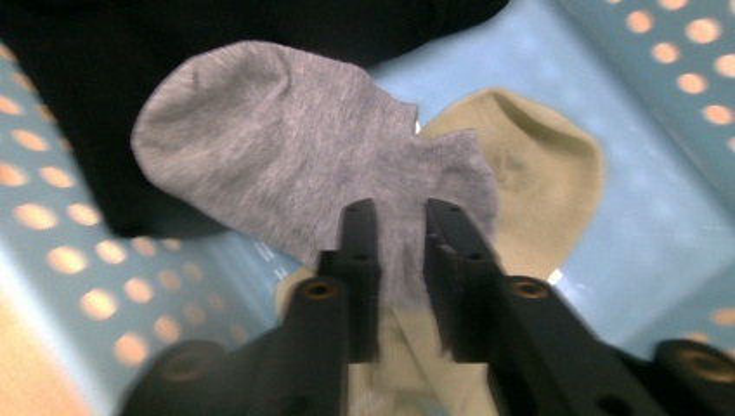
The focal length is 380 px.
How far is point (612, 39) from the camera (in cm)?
15.2
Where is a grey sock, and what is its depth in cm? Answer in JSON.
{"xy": [286, 148], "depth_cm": 15.8}
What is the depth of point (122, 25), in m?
0.16
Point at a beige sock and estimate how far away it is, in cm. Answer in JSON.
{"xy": [529, 174], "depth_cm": 15.4}
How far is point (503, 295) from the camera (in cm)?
6.9
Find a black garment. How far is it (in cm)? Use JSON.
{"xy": [87, 130], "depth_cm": 13.9}
